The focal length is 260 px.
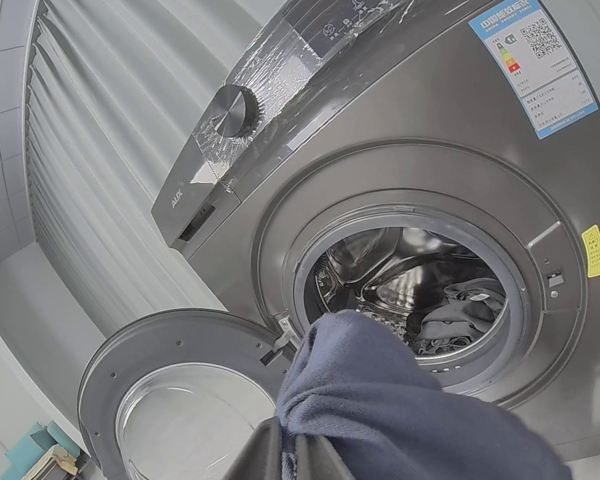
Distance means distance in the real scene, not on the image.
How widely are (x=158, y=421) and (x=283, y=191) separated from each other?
0.41 m

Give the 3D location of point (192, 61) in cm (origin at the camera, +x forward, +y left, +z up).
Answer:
(82.0, 36.9, 65.4)

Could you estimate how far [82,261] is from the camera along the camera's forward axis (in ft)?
6.95

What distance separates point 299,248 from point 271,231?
4.6 centimetres

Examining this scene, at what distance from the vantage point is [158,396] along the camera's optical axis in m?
0.34

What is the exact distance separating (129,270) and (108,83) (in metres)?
1.23

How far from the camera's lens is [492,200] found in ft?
0.73

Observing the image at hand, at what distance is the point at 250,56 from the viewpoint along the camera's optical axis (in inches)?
10.13

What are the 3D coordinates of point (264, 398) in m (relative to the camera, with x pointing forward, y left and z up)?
(0.393, 0.059, -0.267)

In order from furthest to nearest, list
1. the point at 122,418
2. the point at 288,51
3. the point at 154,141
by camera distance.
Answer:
the point at 154,141
the point at 122,418
the point at 288,51

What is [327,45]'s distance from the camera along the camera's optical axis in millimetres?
213

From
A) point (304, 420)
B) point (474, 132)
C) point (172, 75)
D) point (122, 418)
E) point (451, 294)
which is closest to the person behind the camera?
point (304, 420)

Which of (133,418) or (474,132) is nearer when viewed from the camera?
(474,132)

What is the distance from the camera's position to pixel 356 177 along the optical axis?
278mm

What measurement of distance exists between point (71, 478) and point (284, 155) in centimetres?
305.4

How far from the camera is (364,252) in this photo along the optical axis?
0.65 meters

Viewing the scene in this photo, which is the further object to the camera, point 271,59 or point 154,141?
point 154,141

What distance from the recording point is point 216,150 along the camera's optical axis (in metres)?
0.32

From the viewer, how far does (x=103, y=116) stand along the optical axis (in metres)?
1.12

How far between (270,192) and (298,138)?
7.6cm

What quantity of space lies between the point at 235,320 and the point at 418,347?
0.36 m

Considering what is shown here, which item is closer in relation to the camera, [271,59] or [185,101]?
[271,59]

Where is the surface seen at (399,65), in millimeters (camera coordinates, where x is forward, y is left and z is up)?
(203, -85, 151)
